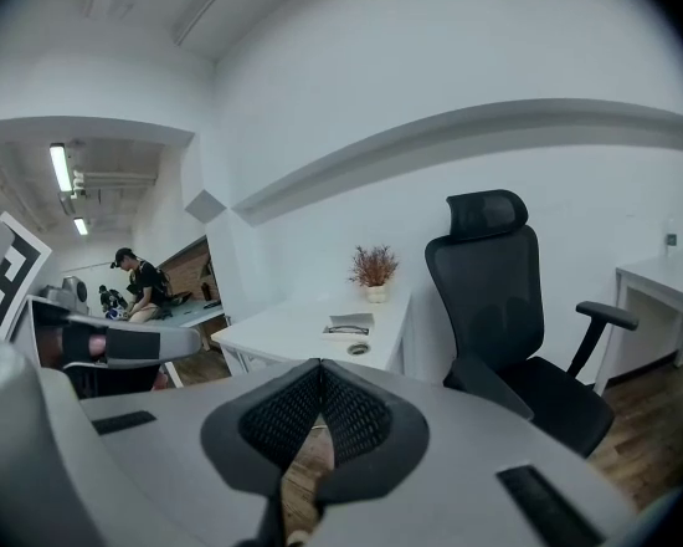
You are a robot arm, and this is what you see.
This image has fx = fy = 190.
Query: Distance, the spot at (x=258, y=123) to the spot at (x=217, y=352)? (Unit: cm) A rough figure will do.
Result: ~257 cm
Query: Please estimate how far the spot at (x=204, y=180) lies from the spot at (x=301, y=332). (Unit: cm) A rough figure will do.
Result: ~113 cm
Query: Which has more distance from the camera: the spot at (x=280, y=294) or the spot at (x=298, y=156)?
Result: the spot at (x=280, y=294)
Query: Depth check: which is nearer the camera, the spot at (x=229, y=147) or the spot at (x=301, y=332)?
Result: the spot at (x=301, y=332)
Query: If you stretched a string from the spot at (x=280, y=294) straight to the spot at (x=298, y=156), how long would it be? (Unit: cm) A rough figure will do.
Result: ~90 cm
